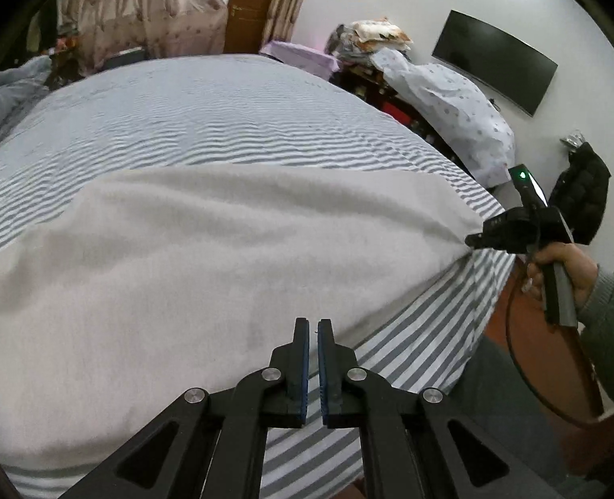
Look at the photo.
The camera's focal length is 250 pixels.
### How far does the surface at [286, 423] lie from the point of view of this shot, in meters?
Estimated at 0.063 m.

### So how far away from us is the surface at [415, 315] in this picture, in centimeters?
23.2 cm from the camera.

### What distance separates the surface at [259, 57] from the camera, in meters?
About 1.135 m from the camera.

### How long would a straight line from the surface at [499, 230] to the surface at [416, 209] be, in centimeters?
approx 13.1 cm

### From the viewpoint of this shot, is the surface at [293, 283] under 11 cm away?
No.

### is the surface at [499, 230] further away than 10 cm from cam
Yes.

